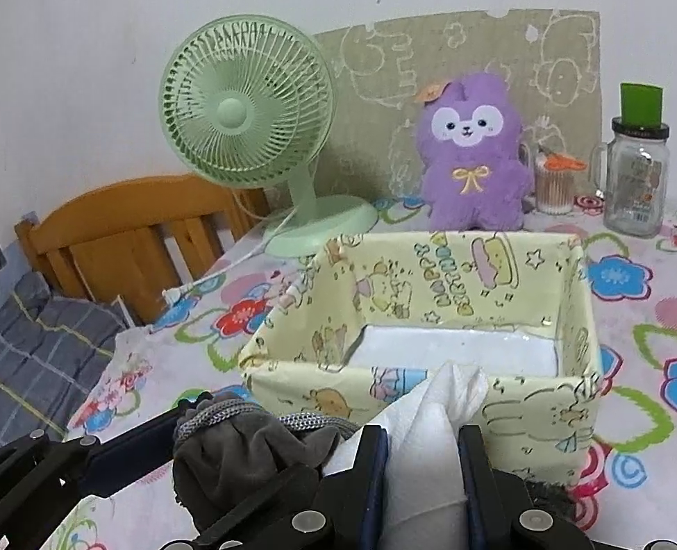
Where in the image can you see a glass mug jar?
(635, 186)

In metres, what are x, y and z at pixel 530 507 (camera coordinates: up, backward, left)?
(-0.048, -0.073, -0.039)

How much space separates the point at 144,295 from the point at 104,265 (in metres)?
0.148

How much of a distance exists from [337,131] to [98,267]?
753 mm

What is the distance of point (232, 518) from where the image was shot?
99mm

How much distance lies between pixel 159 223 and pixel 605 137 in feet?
2.801

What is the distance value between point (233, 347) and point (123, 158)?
643 mm

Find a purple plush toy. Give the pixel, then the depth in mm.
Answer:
(473, 162), 486 mm

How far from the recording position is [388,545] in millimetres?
77

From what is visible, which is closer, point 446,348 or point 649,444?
point 649,444

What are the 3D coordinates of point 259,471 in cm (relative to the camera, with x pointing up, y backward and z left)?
(-6.1, -12.5, 2.7)

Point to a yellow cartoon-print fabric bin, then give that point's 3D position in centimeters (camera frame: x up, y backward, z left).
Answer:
[535,405], at (-5.8, -17.2, -8.8)

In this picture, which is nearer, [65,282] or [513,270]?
[513,270]

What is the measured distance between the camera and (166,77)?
44.7 cm

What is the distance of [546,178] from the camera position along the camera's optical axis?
1.640ft

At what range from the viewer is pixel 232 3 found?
59.3 cm

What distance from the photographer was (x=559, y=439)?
18.0 cm

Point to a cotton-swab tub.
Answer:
(555, 189)

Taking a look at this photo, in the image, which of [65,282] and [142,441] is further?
[65,282]

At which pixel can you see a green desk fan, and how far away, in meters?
(246, 117), 0.443 meters

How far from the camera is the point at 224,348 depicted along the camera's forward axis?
16.93 inches

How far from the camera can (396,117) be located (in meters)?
0.614
